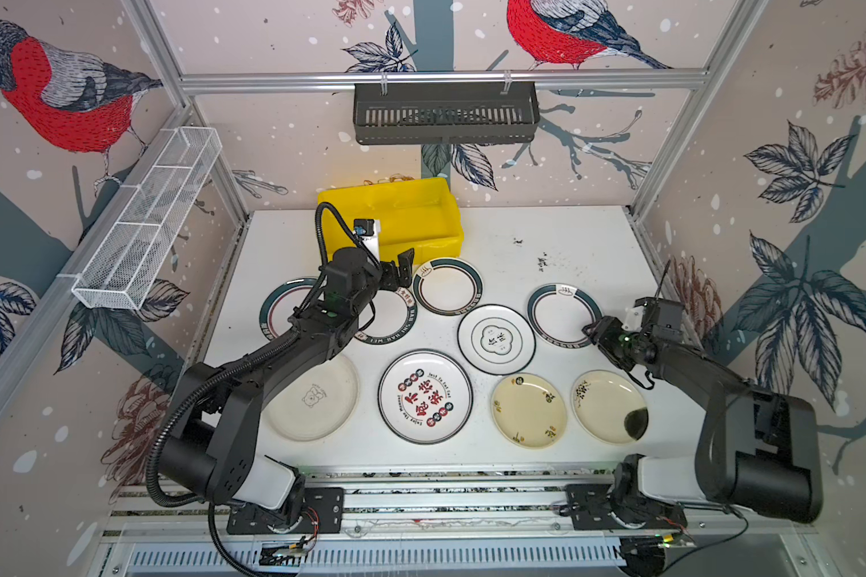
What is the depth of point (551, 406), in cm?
86.8
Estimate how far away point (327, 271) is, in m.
0.66
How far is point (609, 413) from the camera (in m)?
0.86
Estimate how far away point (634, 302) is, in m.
0.89
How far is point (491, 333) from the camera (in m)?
0.98
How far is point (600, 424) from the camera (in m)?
0.84
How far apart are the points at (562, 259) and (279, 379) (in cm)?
83.8
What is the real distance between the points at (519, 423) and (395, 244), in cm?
50.4
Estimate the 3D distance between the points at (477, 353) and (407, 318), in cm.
18.5
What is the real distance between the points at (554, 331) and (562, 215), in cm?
41.8
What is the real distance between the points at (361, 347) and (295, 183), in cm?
55.2
